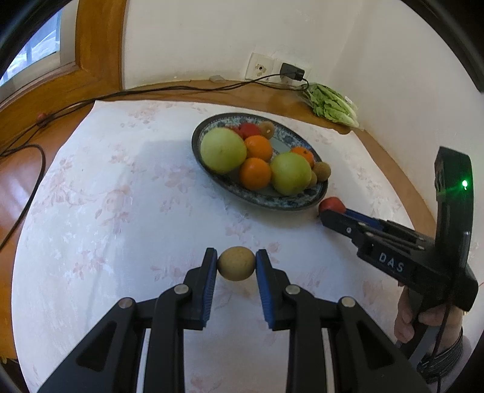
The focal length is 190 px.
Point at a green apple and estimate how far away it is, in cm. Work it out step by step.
Position in the image: (222, 149)
Edge pixels: (205, 133), (238, 166)
Apparent size = √((238 - 205)² + (166 - 133)²) = 47 px
True size ≈ 4.3 cm
Distance from the camera = focal length · true size / apparent size = 190 · 4.3 / 47 = 17.4 cm
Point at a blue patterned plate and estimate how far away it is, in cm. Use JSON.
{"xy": [284, 139], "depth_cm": 26.3}
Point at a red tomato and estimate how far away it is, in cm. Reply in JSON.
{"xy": [333, 203], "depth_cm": 18.1}
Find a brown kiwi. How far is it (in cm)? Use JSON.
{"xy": [268, 128], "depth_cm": 23.6}
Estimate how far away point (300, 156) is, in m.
0.18
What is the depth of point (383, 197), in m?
0.27
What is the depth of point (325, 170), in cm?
20.5
